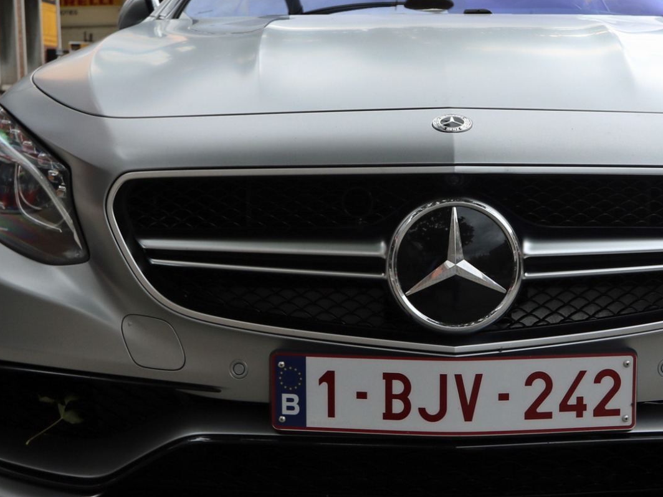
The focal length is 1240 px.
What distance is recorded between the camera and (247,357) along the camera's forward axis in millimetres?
2041

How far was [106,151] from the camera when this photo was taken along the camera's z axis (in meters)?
2.14

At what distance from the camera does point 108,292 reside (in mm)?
2103

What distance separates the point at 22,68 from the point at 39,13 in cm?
124

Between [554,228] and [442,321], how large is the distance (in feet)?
0.83

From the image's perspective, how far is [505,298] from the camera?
200 centimetres

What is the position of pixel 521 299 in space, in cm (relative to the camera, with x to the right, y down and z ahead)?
(31, 8, 204)

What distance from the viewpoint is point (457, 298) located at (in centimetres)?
200

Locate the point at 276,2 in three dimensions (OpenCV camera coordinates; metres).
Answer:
(-0.15, -0.66, 3.33)

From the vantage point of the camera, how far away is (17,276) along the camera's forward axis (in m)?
2.16

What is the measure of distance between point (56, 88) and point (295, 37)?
1.74ft

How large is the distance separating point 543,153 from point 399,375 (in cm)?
43

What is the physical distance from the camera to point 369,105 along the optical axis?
84.3 inches

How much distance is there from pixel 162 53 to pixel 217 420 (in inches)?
35.1

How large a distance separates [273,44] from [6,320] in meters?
0.82

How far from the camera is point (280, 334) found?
6.68ft

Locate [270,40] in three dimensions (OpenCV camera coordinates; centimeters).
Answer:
(-13, -44, 264)

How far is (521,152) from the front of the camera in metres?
2.02
